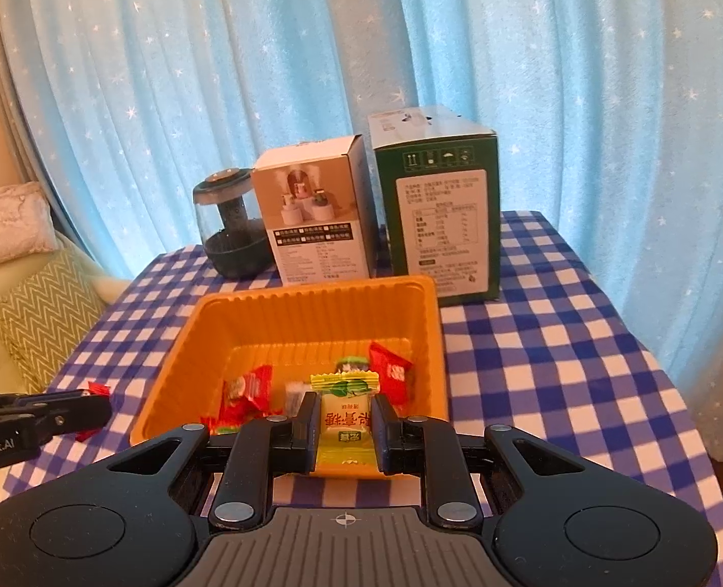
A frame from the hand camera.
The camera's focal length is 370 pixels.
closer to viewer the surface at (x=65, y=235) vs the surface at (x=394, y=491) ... The surface at (x=394, y=491)
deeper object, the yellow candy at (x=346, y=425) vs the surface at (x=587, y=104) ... The surface at (x=587, y=104)
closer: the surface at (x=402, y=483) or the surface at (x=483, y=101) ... The surface at (x=402, y=483)
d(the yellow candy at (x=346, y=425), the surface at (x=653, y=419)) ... 32.9 cm
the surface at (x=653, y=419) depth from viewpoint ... 27.2 cm
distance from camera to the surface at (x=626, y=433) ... 27.0 cm
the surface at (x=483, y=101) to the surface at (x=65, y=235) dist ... 150.7 cm
